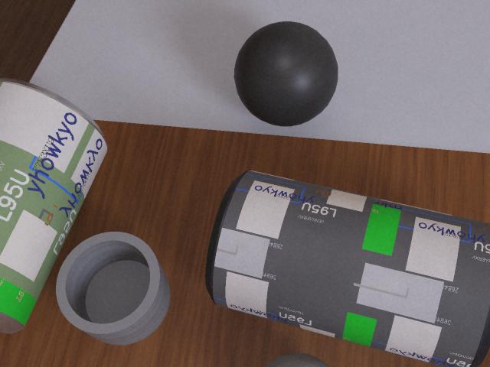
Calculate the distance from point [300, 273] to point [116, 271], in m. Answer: ~0.11 m
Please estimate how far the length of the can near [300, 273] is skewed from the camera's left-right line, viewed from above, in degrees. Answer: ~17 deg
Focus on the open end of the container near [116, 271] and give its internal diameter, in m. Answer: ~0.04 m
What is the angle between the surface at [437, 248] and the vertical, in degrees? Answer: ~80 deg
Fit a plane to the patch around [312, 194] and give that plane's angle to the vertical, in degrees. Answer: ~55 deg
